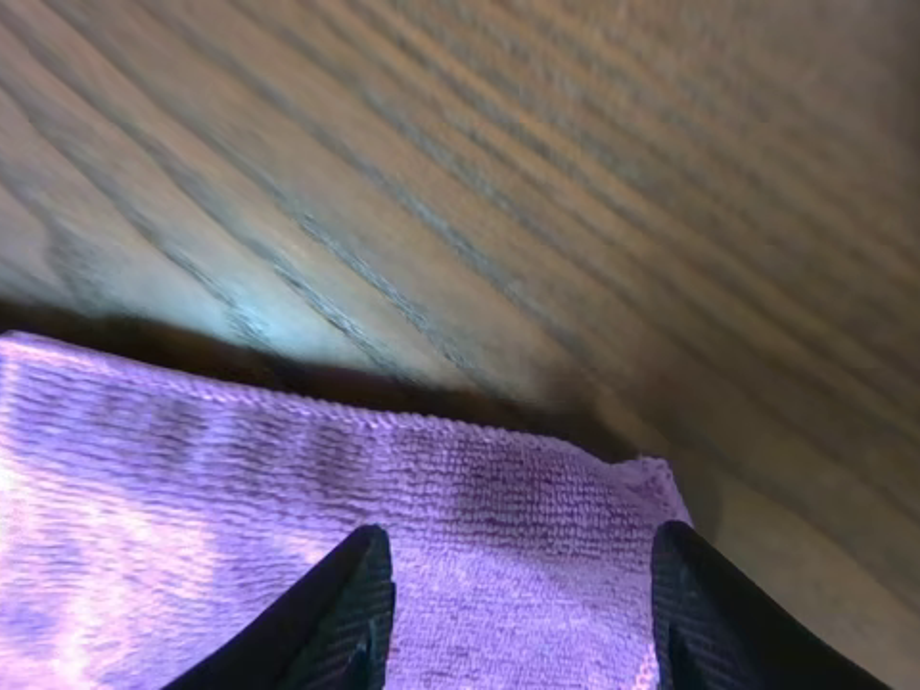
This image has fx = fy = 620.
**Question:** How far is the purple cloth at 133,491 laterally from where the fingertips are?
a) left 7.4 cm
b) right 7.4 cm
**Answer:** a) left 7.4 cm

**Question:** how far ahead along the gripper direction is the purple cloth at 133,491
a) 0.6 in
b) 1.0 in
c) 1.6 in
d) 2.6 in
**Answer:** b) 1.0 in

